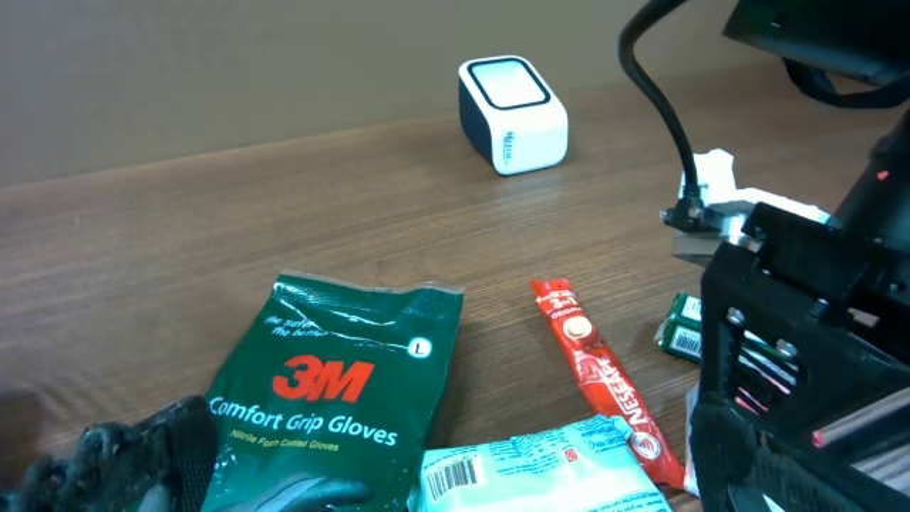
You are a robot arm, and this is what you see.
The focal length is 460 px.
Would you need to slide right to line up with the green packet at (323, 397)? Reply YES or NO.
NO
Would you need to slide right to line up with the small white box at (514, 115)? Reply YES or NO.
YES
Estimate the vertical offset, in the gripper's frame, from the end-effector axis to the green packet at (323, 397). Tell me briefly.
The gripper should go 0.108 meters down.
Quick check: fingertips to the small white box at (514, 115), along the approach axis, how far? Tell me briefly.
Approximately 0.406 meters.
